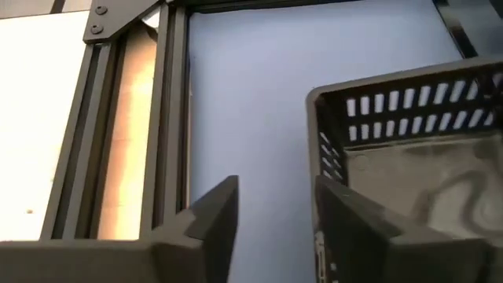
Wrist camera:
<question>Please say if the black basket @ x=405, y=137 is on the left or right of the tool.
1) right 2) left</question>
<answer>1</answer>
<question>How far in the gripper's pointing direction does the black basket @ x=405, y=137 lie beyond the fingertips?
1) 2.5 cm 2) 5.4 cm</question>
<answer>2</answer>
